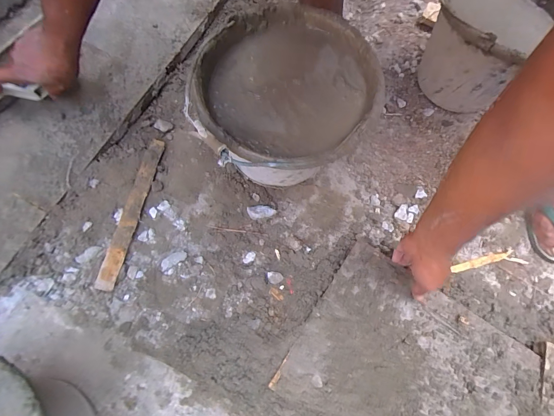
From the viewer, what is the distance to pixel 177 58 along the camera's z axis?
67.7 centimetres

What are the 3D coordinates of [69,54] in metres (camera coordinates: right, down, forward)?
(-0.316, -0.235, 0.450)

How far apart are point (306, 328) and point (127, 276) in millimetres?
324

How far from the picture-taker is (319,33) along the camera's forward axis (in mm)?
519

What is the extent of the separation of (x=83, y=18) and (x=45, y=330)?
0.47 metres

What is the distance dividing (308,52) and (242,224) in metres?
0.33

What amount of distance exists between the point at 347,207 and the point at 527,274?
1.264 feet

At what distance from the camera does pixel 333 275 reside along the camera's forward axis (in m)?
0.54

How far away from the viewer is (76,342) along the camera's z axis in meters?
0.46

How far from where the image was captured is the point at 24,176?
52.4 centimetres

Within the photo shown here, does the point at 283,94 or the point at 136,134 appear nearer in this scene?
the point at 283,94

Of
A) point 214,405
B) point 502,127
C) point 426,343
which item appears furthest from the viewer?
point 426,343

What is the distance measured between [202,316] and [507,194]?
1.533 feet

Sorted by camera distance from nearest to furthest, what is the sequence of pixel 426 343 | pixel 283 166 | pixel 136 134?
pixel 283 166 → pixel 426 343 → pixel 136 134

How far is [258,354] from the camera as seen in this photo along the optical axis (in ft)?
1.60

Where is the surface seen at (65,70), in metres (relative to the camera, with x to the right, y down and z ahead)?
(-0.345, -0.224, 0.480)

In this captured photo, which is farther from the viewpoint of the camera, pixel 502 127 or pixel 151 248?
pixel 151 248

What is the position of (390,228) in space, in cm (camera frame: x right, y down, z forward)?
(23.3, 4.2, 60.2)

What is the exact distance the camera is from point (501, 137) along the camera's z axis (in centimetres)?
26.6

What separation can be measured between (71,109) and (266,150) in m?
0.44

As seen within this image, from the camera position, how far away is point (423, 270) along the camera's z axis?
43.7 cm

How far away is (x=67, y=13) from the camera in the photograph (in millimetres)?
399

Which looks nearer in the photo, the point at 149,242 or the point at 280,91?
the point at 280,91
